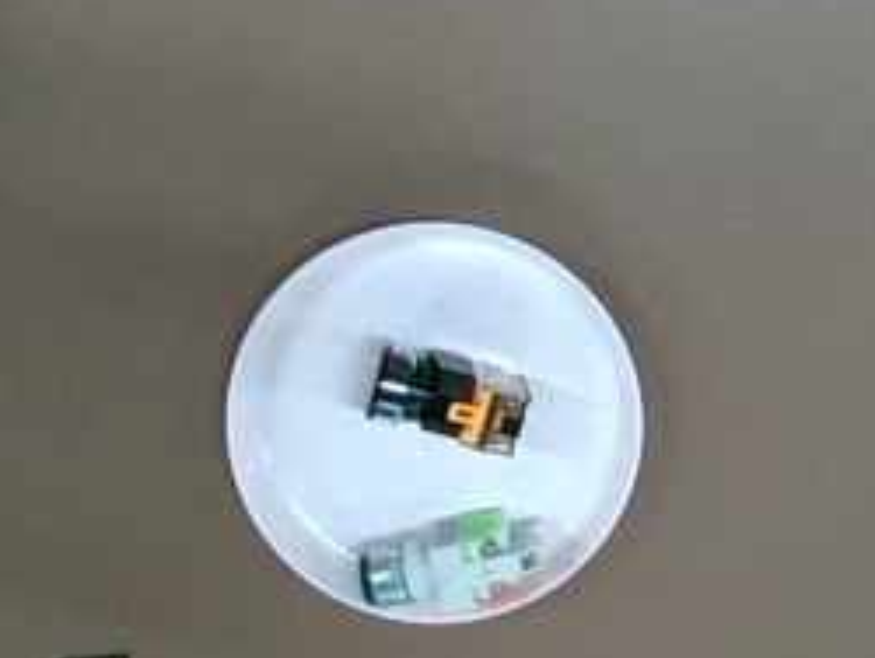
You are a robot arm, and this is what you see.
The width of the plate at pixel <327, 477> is 18.4 cm.
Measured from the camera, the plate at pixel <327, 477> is 61.5 cm away.
